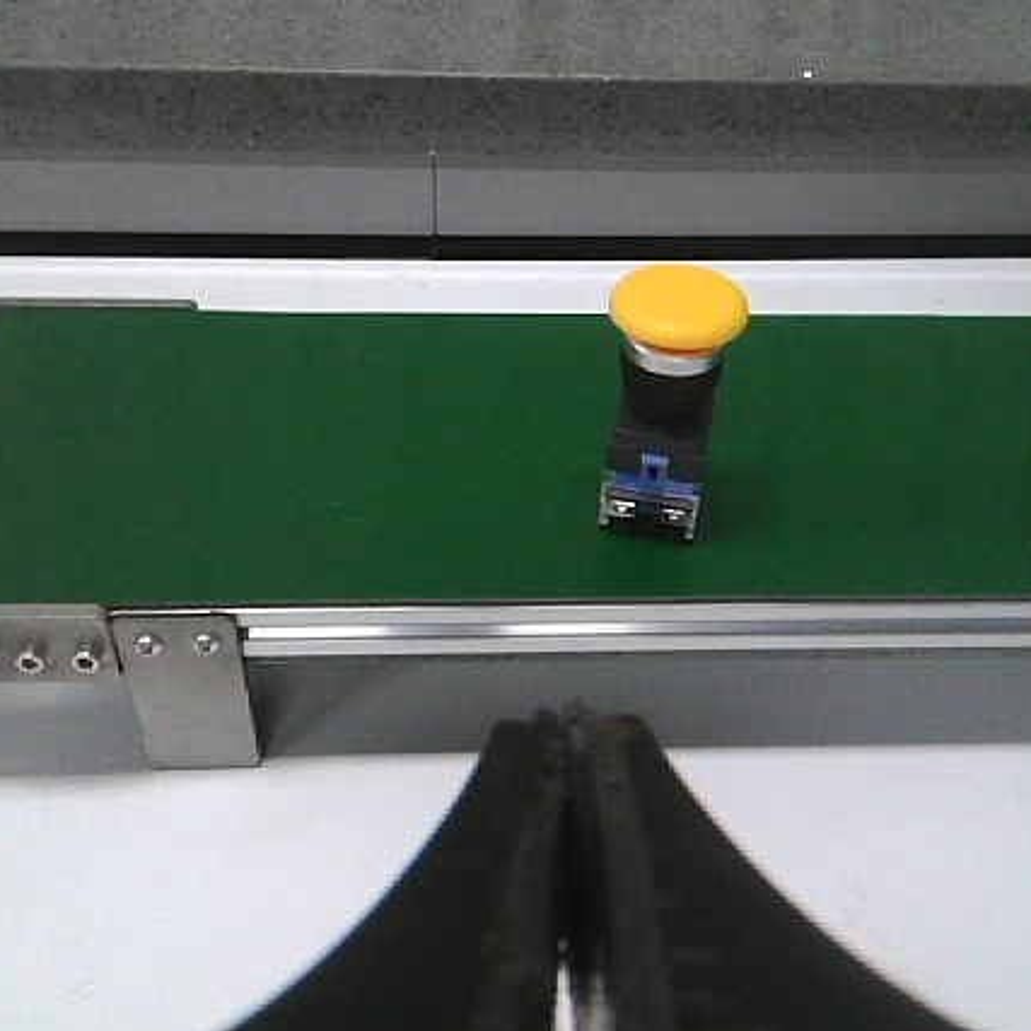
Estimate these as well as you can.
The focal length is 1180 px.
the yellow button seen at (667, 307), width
I'd estimate 3.7 cm.
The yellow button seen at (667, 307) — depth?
The depth is 32.2 cm.
